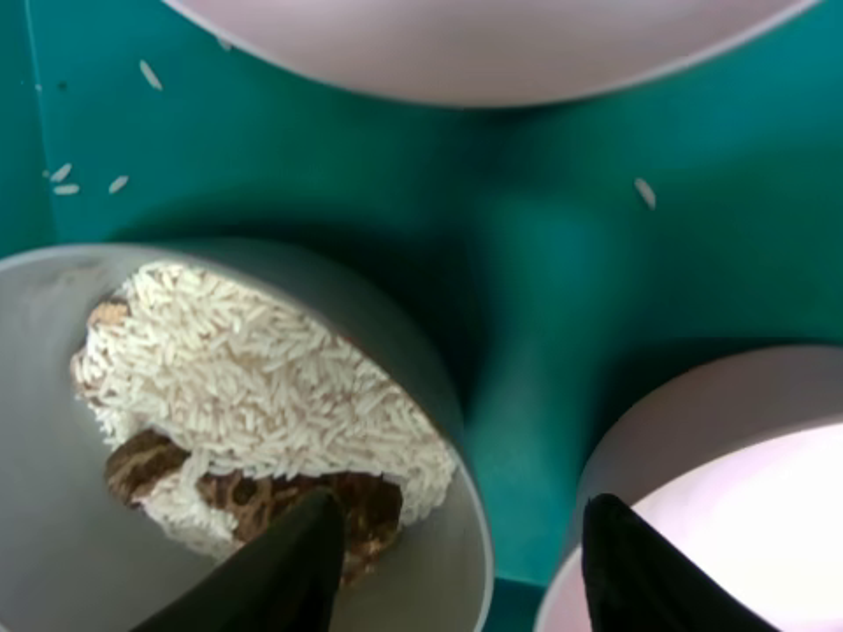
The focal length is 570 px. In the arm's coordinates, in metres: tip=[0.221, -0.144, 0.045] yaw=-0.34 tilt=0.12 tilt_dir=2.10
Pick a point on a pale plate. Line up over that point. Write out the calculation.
Pale plate: at (473, 53)
Spot straight below the gripper: (479, 381)
Offset right in the image ≈ -0.002 m
Offset up in the image ≈ 0.072 m
Image right, in the arm's axes = (cos(yaw), sin(yaw)) = (cos(-0.34), sin(-0.34)) = (0.943, -0.333)
Image up, in the arm's axes = (-sin(yaw), cos(yaw)) = (0.333, 0.943)
Move = offset right × image right + offset up × image up = -0.002 × (0.943, -0.333) + 0.072 × (0.333, 0.943) = (0.022, 0.069) m
Target = tip + move = (0.221, -0.144) + (0.022, 0.069) = (0.243, -0.075) m
Length of the move = √(0.022² + 0.069²) = 0.072 m
Lined up before moving (within 0.02 m)? 0.072 ≥ 0.02, so no
